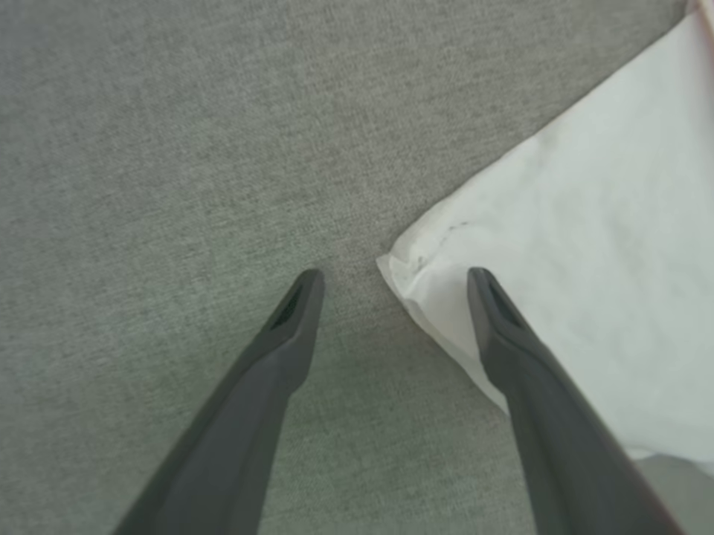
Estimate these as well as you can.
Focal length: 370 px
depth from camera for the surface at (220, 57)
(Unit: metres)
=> 0.105 metres
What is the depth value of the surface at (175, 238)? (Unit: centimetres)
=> 11.1 centimetres
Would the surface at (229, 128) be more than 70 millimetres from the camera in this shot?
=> yes
